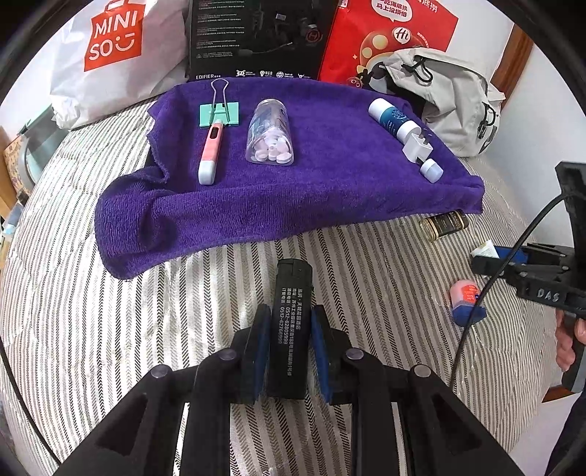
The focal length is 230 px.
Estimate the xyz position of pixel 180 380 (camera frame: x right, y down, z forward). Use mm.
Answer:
(-41, 48, 68)

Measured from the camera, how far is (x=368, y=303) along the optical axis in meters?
0.141

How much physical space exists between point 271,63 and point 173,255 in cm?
33.1

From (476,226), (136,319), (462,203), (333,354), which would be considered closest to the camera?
(333,354)

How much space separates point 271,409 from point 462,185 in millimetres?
290

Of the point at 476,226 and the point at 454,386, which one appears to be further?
the point at 476,226

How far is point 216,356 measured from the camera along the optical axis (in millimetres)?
77

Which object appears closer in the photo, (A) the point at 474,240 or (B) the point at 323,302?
(B) the point at 323,302

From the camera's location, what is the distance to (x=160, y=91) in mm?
231

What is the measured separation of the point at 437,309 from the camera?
0.146m

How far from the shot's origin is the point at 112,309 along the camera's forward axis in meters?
0.110

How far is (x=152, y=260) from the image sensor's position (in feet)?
0.411

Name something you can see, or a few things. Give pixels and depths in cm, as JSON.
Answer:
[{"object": "lighter", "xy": [291, 322], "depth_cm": 11.4}, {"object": "towel", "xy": [330, 190], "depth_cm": 13.4}]

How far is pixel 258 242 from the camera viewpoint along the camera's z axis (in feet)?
0.494

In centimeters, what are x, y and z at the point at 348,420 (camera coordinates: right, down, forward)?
(3.4, 9.7, 10.1)

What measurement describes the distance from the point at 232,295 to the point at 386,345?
10.3 cm

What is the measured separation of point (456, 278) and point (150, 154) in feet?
0.901

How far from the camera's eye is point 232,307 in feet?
0.416
